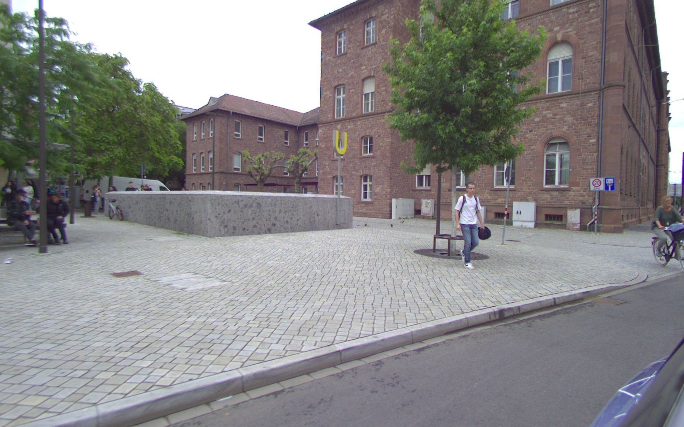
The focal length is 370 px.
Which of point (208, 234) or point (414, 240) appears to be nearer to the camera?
point (208, 234)

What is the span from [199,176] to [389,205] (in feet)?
107

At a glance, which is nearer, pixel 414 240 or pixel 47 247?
pixel 47 247

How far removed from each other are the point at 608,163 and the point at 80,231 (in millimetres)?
23779

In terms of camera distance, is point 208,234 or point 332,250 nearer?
point 332,250

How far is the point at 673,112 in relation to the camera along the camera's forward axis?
65.8m

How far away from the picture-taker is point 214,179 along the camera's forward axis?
46265 millimetres

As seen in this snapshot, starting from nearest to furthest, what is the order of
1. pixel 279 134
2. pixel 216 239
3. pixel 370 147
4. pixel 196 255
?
1. pixel 196 255
2. pixel 216 239
3. pixel 370 147
4. pixel 279 134

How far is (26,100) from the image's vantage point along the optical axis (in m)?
10.5

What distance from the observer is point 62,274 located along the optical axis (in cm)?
704

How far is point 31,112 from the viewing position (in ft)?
31.6

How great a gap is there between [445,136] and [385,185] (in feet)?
52.4

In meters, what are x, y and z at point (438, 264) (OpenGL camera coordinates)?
(2.16, -1.10, -8.48)

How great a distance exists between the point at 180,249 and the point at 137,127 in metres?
23.4

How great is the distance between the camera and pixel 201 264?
8358mm

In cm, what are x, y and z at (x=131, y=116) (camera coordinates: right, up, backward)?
(-1364, 604, -2369)

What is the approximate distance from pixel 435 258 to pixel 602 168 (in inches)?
610

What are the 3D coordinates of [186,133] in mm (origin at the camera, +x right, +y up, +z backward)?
(-21760, 10806, -51263)

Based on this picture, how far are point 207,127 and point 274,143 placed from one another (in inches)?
363

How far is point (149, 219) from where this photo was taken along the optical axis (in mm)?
15783

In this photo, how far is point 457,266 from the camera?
27.2 ft

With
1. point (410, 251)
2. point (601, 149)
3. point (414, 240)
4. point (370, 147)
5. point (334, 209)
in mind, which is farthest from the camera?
point (370, 147)

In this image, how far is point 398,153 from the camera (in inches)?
1018
